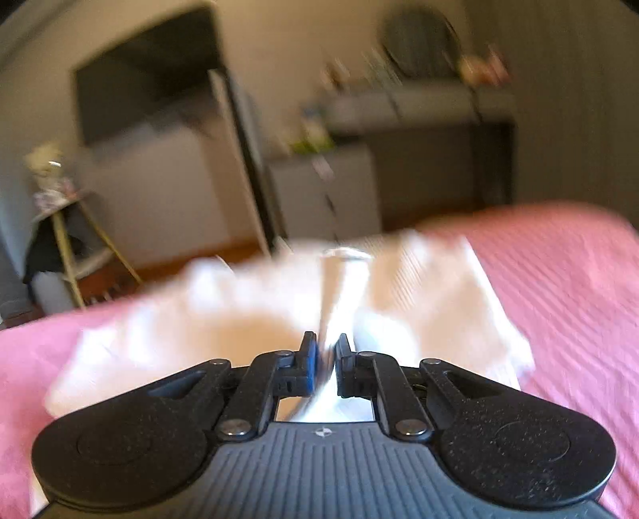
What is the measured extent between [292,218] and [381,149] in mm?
661

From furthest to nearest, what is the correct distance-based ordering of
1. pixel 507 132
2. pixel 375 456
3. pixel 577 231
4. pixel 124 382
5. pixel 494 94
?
pixel 507 132, pixel 494 94, pixel 577 231, pixel 124 382, pixel 375 456

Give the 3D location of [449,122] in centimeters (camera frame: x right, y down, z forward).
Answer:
(69.0, -82.0, 140.6)

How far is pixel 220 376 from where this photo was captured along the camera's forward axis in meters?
0.08

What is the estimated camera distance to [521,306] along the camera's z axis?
0.21 meters

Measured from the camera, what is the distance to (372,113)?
105.2 centimetres

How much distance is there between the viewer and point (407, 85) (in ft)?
3.29

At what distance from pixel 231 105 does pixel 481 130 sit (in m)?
1.30

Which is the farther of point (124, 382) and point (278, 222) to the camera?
point (278, 222)

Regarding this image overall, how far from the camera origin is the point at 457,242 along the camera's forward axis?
1.053 ft

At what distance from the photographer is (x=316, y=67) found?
123.6cm

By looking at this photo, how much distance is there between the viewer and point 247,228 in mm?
1723

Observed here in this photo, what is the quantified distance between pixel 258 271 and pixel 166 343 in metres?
0.14

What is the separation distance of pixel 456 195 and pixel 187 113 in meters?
1.63

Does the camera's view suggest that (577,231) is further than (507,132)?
No

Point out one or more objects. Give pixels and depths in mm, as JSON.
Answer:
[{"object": "white garment", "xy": [239, 315], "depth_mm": 290}, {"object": "pink bedspread", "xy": [558, 299], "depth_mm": 204}]

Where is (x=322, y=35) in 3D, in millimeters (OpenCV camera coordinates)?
(-11, -1173, 1147)

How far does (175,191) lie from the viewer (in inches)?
61.10
